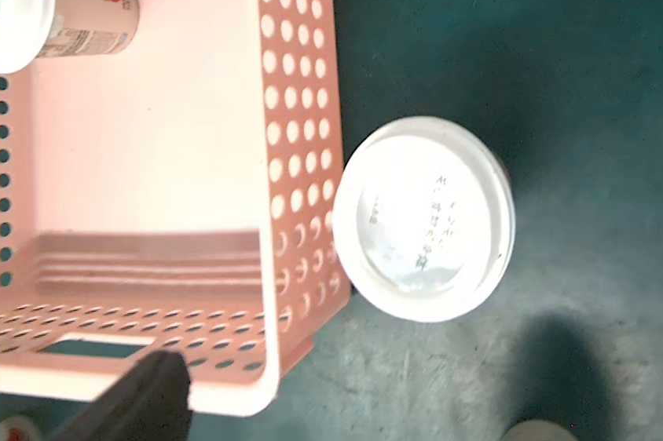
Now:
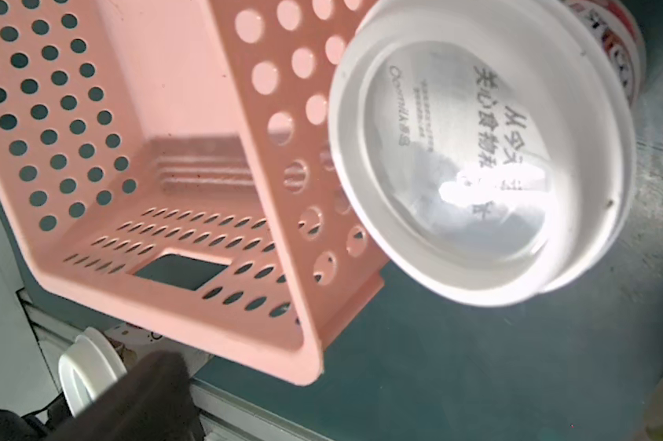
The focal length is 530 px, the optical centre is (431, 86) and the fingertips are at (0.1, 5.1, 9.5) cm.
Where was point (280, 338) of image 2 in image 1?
[234, 378]
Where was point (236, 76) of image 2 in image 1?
[264, 167]
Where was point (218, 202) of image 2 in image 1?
[108, 299]
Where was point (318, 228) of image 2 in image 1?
[303, 275]
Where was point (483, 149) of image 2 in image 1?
[430, 224]
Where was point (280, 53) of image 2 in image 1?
[284, 156]
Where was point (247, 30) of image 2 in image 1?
[272, 135]
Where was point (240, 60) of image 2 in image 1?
[268, 153]
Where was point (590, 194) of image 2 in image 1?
[493, 247]
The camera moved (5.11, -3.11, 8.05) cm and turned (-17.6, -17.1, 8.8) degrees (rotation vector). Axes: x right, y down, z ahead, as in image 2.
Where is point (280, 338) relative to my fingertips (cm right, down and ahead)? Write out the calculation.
Match in image 1: (234, 378)
Lens distortion: small
Without the rotation = (234, 378) rotated by (17.6, 17.1, -8.8) degrees = (440, 193)
Parallax in x = 440 - 280 = 160 px
Pixels from centre = 440 - 431 = 9 px
Depth = (focal length * move right - pixels from centre * move ahead) / parallax = (530 * 5.11 - 9 * 8.05) / 160 = (2708.3 - 72.45) / 160 = 2635.85 / 160 = 16.5 cm
Right of the camera: about -4.7 cm
Down from the camera: about 7.4 cm
From the fingertips = (right, down, depth) - fingertips = (-4.7, 7.4, 16.5) - (0.1, 5.1, 9.5) = (-4.8, 2.3, 7.0) cm
Between the fingers? no
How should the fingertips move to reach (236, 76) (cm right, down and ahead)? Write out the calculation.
Match in image 1: (264, 167)
Lens distortion: small
Without the rotation = (264, 167) rotated by (17.6, 17.1, -8.8) degrees = (429, 14)
Parallax in x = 429 - 236 = 193 px
Pixels from centre = 429 - 431 = -2 px
Depth = (focal length * move right - pixels from centre * move ahead) / parallax = (530 * 5.11 - (-2) * 8.05) / 193 = (2708.3 - (-16.1)) / 193 = 2724.4 / 193 = 14.1 cm
Right of the camera = (x - centre x) * depth / focal length = (236 - 431) * 14.1 / 530 = -5.2 cm
Down from the camera = (y - centre y) * depth / focal length = (76 - 86) * 14.1 / 530 = -0.3 cm
From the fingertips = (right, down, depth) - fingertips = (-5.2, -0.3, 14.1) - (0.1, 5.1, 9.5) = (-5.3, -5.4, 4.6) cm
Between the fingers? no
